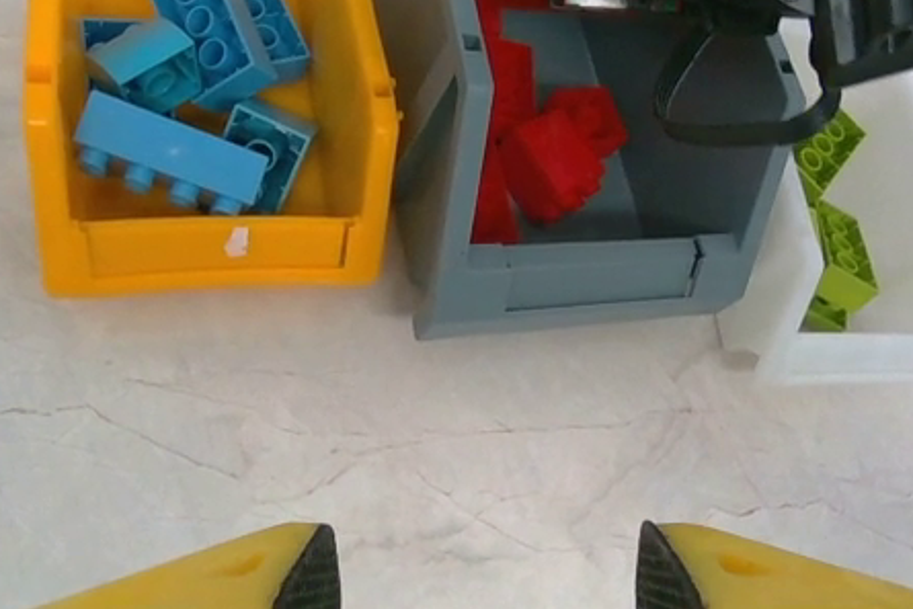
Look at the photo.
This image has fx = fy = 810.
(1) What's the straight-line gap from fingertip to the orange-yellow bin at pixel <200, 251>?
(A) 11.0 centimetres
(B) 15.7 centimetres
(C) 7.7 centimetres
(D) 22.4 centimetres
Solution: D
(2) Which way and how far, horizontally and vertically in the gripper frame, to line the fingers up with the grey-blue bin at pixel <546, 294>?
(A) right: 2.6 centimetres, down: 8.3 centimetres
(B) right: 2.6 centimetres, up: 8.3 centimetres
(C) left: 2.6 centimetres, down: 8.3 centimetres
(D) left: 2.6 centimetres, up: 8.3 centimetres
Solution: A
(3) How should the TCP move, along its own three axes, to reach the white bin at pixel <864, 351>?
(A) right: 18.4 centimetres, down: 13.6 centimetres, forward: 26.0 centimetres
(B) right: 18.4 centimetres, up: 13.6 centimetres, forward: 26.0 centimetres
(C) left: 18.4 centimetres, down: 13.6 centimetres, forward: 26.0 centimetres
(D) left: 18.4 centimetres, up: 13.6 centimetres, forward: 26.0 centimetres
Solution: A
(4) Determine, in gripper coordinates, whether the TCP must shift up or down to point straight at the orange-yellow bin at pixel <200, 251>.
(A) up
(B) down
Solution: B
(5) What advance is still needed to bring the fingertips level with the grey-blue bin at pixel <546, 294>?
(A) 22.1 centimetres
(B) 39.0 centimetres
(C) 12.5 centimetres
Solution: A
